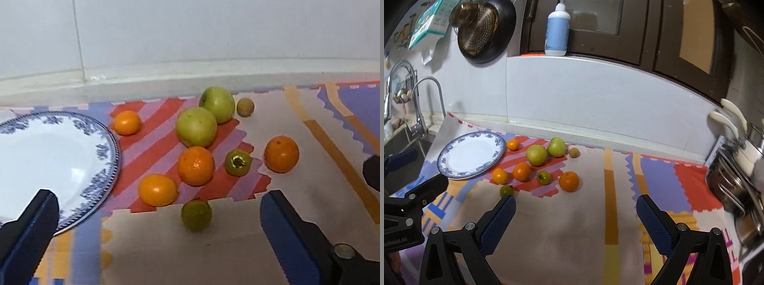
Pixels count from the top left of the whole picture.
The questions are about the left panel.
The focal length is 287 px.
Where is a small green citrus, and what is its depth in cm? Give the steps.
Pixel: (196, 215)
Opposite edges: (180, 215), (212, 215)
Size in the image = 212 - 180 = 32 px
Physical size ≈ 2.9 cm
Distance from the camera = focal length * physical size / size in the image = 287 * 2.9 / 32 = 26.0 cm
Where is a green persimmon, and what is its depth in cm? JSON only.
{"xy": [238, 162], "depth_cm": 29.4}
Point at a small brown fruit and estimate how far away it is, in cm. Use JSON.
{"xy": [245, 108], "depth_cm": 39.1}
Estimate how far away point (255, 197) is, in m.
0.280
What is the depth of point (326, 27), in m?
0.399
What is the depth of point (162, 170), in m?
0.318
